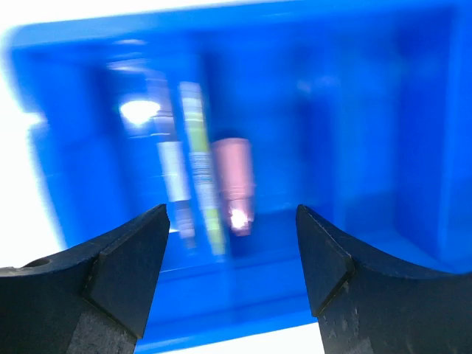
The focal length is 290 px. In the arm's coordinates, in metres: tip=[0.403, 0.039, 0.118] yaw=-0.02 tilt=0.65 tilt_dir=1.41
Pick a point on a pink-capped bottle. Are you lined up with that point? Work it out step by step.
Pink-capped bottle: pixel (231, 150)
Going straight down, the gripper lands at: (224, 174)
Gap right in the image ≈ 0.006 m
Gap up in the image ≈ 0.019 m
Image right, in the arm's axes = (cos(yaw), sin(yaw)) = (cos(-0.02), sin(-0.02)) = (1.000, -0.020)
Image up, in the arm's axes = (-sin(yaw), cos(yaw)) = (0.020, 1.000)
Move = gap right · image right + gap up · image up = 0.006 · (1.000, -0.020) + 0.019 · (0.020, 1.000) = (0.006, 0.019) m
Target = tip + move = (0.403, 0.039) + (0.006, 0.019) = (0.409, 0.058) m
Length of the move = √(0.006² + 0.019²) = 0.01992 m
Lined up (within 0.02 m)? 0.01992 < 0.02, so yes
